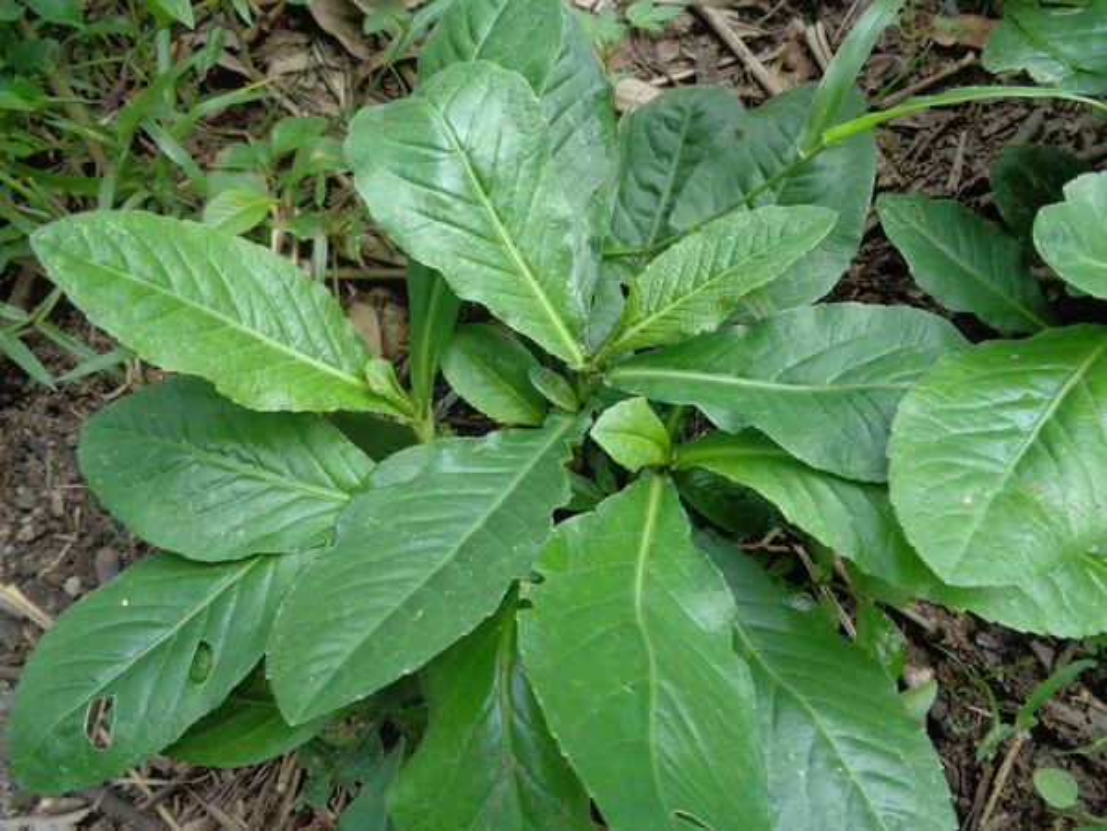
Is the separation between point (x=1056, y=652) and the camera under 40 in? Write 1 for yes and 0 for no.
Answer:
1
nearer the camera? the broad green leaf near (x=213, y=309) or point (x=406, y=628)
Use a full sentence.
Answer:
Between the broad green leaf near (x=213, y=309) and point (x=406, y=628), the one more in the foreground is point (x=406, y=628).
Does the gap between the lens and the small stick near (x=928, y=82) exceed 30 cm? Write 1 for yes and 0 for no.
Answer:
1
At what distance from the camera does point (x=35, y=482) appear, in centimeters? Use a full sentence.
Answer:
Measured from the camera, point (x=35, y=482) is 46.4 cm away.
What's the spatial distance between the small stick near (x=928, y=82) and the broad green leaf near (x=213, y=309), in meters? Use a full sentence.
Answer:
The straight-line distance between the small stick near (x=928, y=82) and the broad green leaf near (x=213, y=309) is 0.280 m.
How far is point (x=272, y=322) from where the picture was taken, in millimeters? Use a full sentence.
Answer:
Measured from the camera, point (x=272, y=322) is 390 mm away.
